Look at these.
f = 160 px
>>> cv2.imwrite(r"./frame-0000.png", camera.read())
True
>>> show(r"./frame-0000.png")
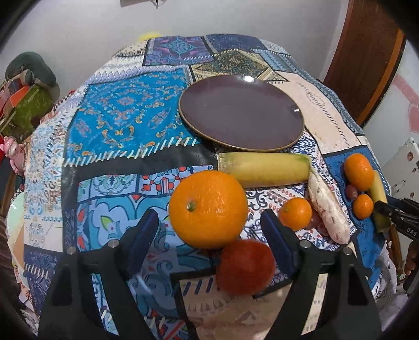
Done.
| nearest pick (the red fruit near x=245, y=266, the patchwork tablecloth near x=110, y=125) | the red fruit |
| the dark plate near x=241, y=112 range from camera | 231 millimeters |
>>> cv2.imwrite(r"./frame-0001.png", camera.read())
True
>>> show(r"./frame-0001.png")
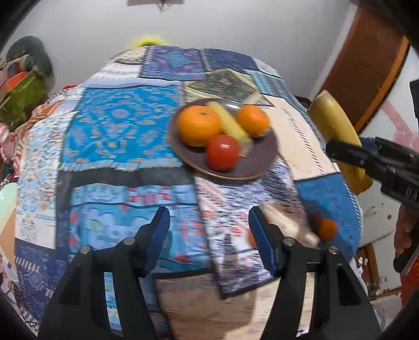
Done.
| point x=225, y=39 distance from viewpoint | 1013 millimeters |
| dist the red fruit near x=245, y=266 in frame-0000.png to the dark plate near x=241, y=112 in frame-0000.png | 207 millimeters |
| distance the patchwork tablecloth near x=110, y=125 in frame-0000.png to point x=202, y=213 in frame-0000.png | 197 millimeters |
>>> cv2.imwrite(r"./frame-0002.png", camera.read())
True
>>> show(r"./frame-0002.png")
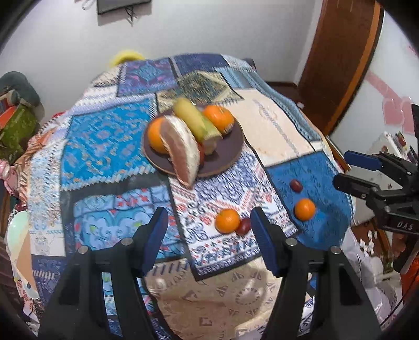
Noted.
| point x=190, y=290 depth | 149 millimeters |
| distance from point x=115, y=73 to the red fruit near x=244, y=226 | 590 millimeters |
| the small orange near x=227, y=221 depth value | 195 millimeters |
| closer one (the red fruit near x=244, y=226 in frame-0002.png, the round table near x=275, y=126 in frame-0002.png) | the red fruit |
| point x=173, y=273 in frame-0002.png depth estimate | 163 millimeters |
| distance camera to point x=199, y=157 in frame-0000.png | 189 millimeters |
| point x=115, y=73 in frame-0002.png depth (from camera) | 412 millimeters |
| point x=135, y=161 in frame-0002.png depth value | 260 millimeters |
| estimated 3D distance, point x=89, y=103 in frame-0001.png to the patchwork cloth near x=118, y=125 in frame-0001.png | 125 millimeters |
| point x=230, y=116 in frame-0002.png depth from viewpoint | 288 millimeters |
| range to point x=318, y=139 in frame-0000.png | 223 millimeters |
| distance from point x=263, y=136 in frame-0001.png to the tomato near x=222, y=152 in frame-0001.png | 125 millimeters |
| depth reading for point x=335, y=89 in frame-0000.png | 1332 millimeters |
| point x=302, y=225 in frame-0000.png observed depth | 127 millimeters |
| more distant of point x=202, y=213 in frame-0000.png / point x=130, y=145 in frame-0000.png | point x=130, y=145 in frame-0000.png |
